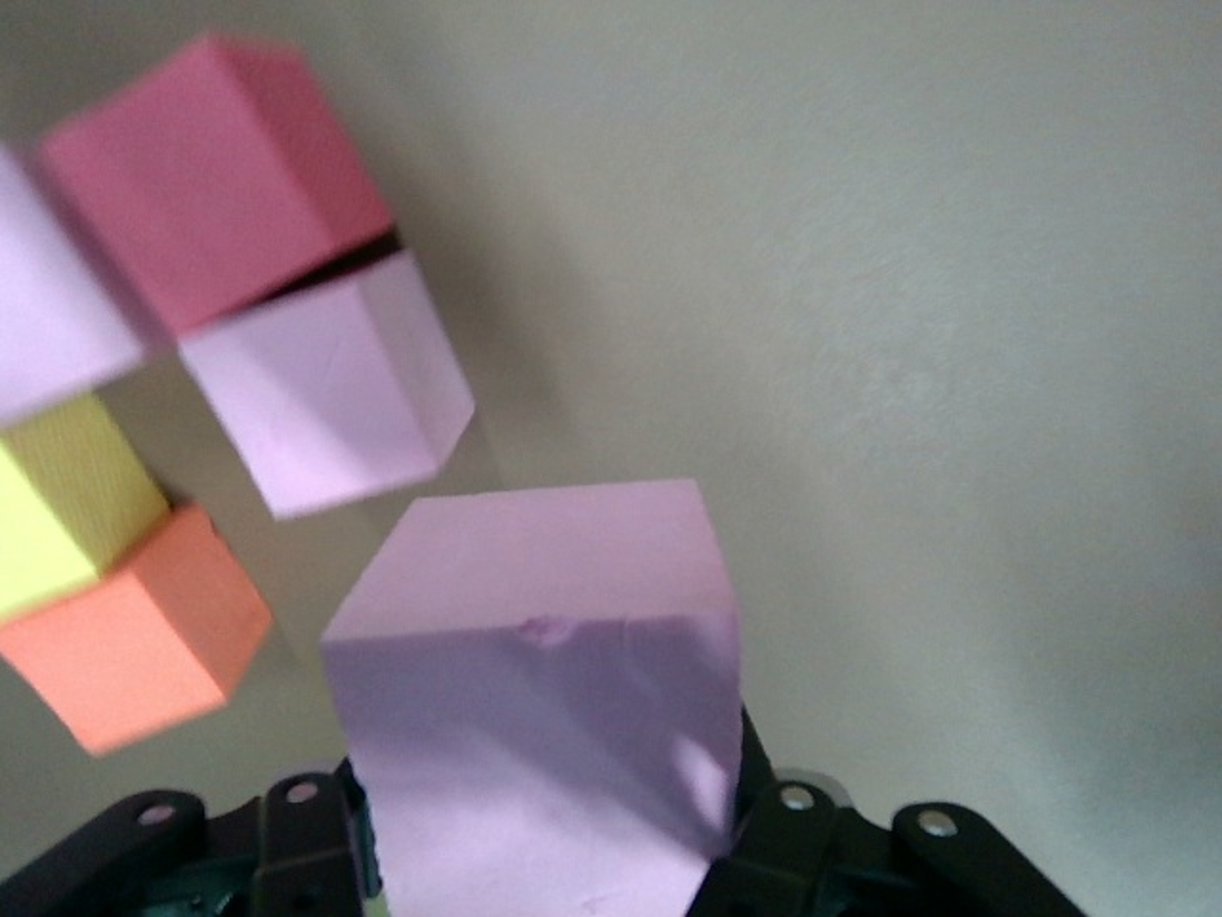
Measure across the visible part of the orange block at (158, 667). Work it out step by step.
Actual size ≈ 6.2 cm
Opposite edges: (101, 581), (191, 716)
Apparent size = √((191 − 101)² + (716 − 581)²) = 162 px
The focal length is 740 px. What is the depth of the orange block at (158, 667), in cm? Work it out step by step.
Depth = focal length × actual size / apparent size = 740 × 6.2 / 162 = 28.3 cm
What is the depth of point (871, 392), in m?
0.281
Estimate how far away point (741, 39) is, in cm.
23.2
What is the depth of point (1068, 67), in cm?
23.4
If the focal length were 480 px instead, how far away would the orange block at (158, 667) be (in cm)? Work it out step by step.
Depth = focal length × actual size / apparent size = 480 × 6.2 / 162 = 18.4 cm
